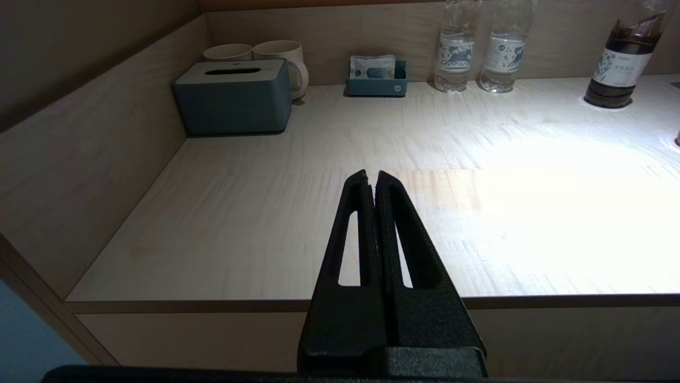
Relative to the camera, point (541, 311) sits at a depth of 12.6 inches.
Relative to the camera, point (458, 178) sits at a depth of 17.7 inches.
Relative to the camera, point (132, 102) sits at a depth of 16.9 inches.
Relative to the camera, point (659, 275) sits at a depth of 12.5 inches.
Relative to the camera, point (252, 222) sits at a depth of 15.8 inches.
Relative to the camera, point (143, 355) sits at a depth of 14.9 inches.
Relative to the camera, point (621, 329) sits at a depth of 13.2 inches.
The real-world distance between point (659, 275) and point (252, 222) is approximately 16.2 inches.
